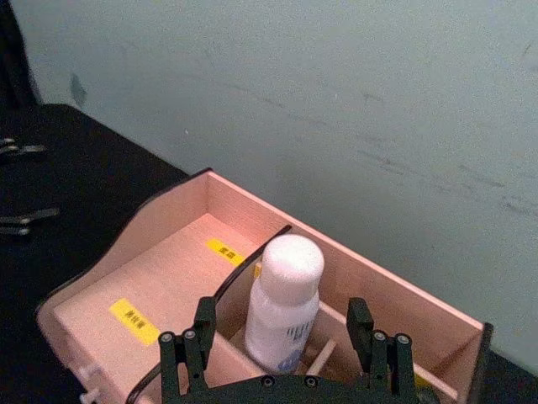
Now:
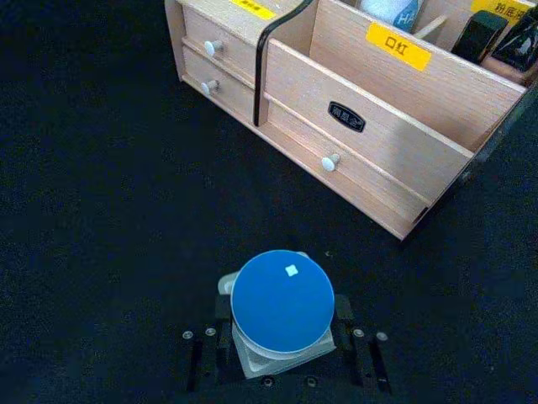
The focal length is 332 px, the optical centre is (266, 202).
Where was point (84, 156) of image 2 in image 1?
out of view
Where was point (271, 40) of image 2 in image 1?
[139, 403]
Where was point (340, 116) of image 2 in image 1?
out of view
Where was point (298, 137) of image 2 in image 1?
out of view
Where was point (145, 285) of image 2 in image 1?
out of view
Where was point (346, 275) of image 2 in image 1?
out of view
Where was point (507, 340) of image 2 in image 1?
out of view
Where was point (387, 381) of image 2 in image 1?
on the gripper
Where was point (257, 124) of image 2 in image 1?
out of view
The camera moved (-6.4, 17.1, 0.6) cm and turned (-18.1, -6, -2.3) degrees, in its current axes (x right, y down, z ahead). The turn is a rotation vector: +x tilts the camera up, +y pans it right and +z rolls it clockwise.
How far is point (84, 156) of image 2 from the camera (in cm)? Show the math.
Same point in image 1: out of view, so can't triangulate
Depth by eye ≈ 28.7 cm
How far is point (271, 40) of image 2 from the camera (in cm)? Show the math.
Same point in image 1: (139, 403)
Lens distortion: small
Without the rotation = (139, 403) rotated by (18.1, 6, 2.3) degrees = (185, 272)
Disparity in y = 272 - 40 = 232 px
Pixels from centre = 272 - 202 = 70 px
Depth = (focal length * move down - pixels from centre * move ahead) / disparity = (332 * 17.1 - 70 * 0.6) / 232 = (5677.2 - 42) / 232 = 5635.2 / 232 = 24.3 cm
